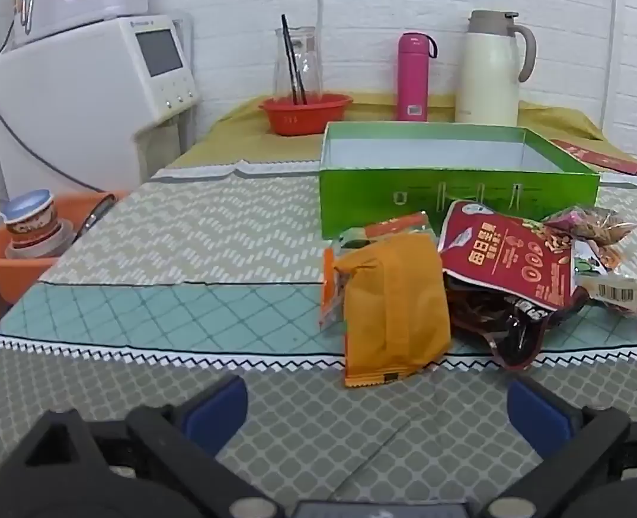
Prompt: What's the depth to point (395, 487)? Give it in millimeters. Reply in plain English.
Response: Point (395, 487) appears at a camera distance of 181 mm.

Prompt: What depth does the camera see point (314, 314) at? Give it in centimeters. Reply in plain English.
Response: Point (314, 314) is at a depth of 31.2 cm.

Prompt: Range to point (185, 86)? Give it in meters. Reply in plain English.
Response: The distance between the lens and point (185, 86) is 0.857 m.

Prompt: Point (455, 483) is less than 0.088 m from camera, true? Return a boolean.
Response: False

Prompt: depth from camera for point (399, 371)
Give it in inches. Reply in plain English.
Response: Point (399, 371) has a depth from the camera of 9.8 in.

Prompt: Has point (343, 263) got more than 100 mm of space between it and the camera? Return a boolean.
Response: True

